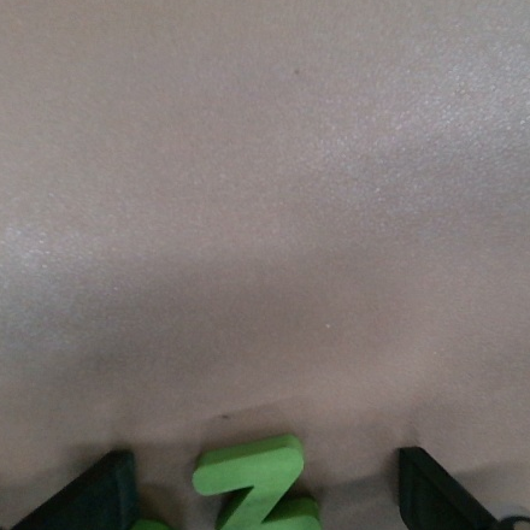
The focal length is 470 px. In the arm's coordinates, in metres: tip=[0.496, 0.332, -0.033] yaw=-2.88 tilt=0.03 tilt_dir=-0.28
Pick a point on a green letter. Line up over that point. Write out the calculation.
Green letter: at (257, 522)
Where the gripper would land: (270, 446)
Gap right in the picture: about -0.001 m
Gap up in the picture: about -0.006 m
Picture right, in the arm's axes = (cos(yaw), sin(yaw)) = (cos(-2.88), sin(-2.88)) = (-0.966, -0.259)
Picture up, in the arm's axes = (-sin(yaw), cos(yaw)) = (0.259, -0.966)
Move = gap right * picture right + gap up * picture up = -0.001 * (-0.966, -0.259) + (-0.006) * (0.259, -0.966) = (-0.001, 0.006) m
Goal = tip + move = (0.496, 0.332) + (-0.001, 0.006) = (0.495, 0.338) m
Distance to move = sqrt((-0.001)^2 + 0.006^2) = 0.006 m
Lined up already (within 0.02 m)? 0.006 < 0.02, so yes
